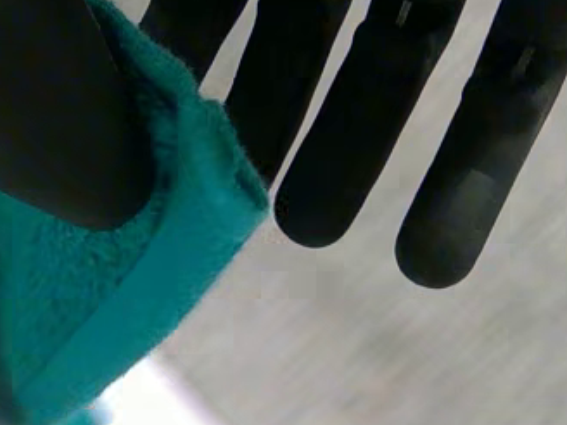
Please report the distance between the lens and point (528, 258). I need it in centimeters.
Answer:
53.9
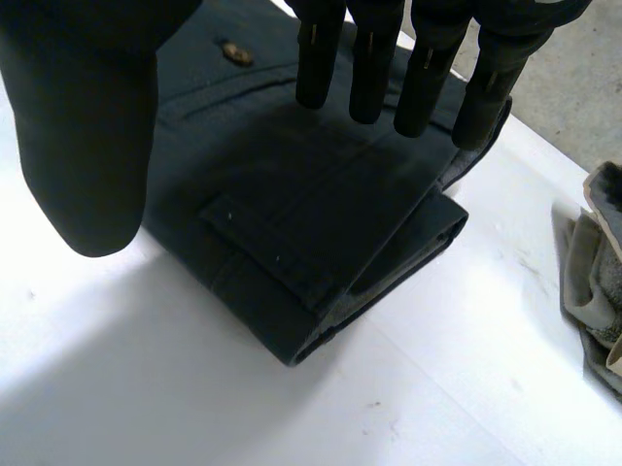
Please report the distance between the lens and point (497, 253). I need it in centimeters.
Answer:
28.4
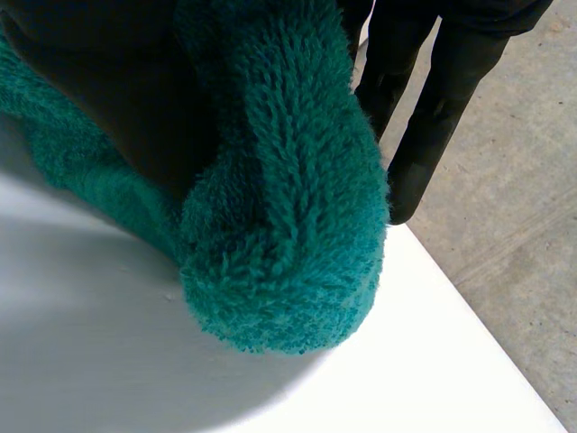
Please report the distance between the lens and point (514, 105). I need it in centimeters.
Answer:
62.0
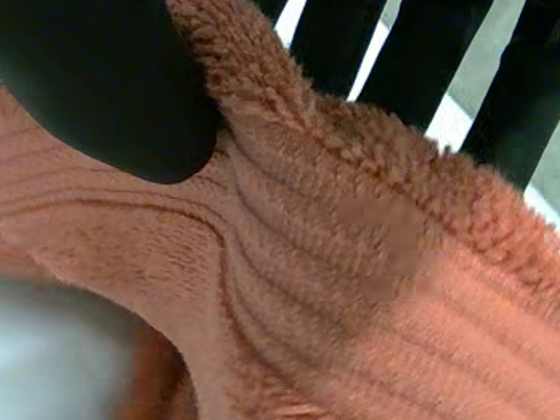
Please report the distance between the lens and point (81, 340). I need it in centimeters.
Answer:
22.6
